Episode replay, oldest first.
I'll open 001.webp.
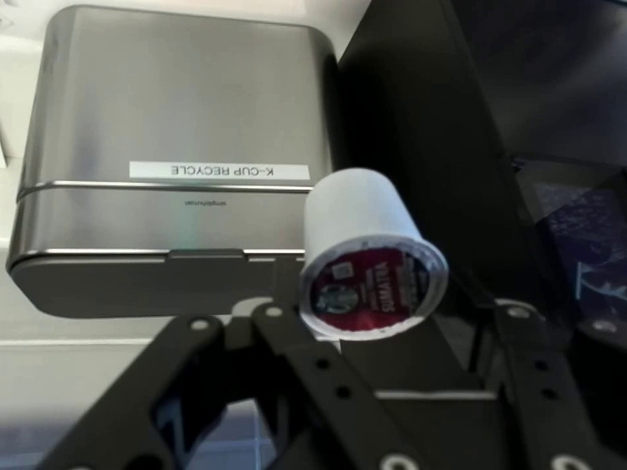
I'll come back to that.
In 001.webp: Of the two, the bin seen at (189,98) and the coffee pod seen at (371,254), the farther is the bin.
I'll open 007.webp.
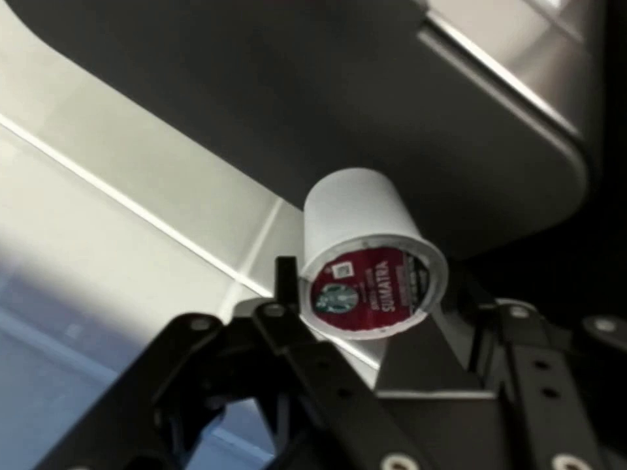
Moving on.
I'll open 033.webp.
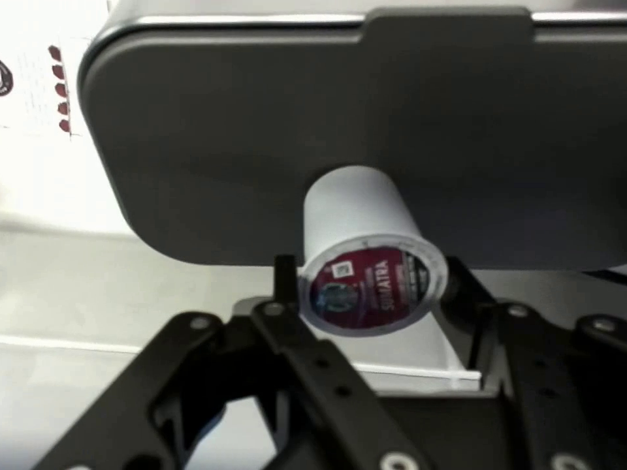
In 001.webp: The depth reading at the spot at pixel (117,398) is 0.089 m.
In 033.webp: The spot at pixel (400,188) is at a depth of 0.187 m.
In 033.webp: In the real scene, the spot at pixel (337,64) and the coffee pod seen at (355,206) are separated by 0.044 m, point to point.
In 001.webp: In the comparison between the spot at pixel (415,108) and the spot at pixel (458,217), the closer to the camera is the spot at pixel (458,217).
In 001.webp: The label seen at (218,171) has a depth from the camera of 0.314 m.
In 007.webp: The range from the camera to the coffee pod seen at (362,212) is 0.156 m.
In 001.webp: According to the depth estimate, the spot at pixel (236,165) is 0.320 m from the camera.
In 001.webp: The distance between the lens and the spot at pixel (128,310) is 0.349 m.
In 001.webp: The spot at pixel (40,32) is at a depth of 0.374 m.
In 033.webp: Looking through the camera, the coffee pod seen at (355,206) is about 0.157 m away.
